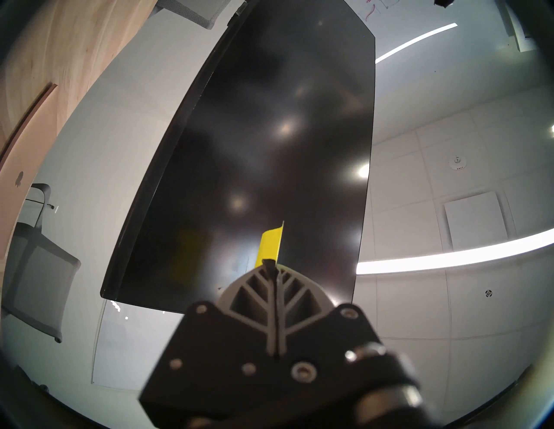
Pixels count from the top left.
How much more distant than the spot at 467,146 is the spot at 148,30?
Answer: I'd say 0.34 metres.
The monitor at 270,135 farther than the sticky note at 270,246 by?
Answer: I'd say 0.12 metres.
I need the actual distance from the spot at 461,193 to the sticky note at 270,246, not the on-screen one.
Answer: Just about 2.22 metres.
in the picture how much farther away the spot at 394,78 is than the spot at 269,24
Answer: The spot at 394,78 sits 1.45 metres further back.
